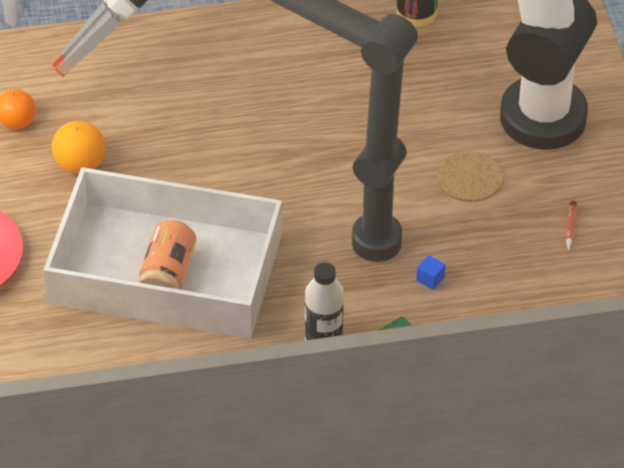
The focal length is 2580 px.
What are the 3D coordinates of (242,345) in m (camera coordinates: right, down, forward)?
(-0.098, 0.158, 3.650)

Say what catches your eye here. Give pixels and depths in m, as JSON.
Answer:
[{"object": "pen", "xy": [571, 223], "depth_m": 3.788}, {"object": "jar", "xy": [168, 255], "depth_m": 3.673}]

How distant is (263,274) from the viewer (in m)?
3.672

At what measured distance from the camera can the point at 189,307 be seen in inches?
143.13

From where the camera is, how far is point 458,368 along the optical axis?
3.122 meters

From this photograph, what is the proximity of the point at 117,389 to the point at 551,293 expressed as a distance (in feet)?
2.944

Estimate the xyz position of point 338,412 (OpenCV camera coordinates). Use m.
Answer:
(0.032, 0.217, 3.145)

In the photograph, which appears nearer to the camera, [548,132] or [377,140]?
[377,140]

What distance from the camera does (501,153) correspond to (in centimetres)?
389.4

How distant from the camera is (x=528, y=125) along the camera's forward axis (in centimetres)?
388.3

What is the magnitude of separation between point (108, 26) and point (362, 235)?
49.4 centimetres

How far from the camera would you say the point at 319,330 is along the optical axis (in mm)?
3597

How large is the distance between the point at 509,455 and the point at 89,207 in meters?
0.852

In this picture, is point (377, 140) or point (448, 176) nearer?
point (377, 140)

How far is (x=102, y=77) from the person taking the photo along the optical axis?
13.103 feet

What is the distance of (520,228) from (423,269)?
7.23 inches

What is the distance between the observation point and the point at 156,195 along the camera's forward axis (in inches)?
148.47
